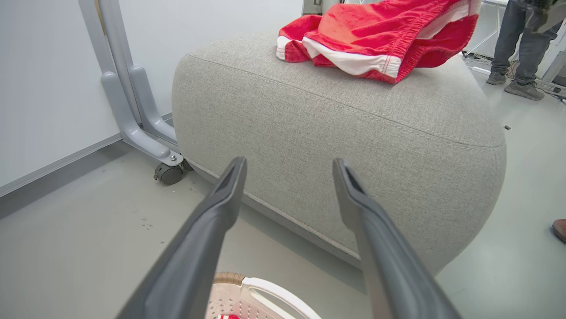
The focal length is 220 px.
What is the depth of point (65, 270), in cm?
36.0
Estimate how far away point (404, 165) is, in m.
0.246
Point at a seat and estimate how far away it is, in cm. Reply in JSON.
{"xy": [331, 133], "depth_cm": 27.0}
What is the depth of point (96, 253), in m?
0.392
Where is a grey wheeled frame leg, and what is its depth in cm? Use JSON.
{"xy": [120, 109], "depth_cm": 53.5}
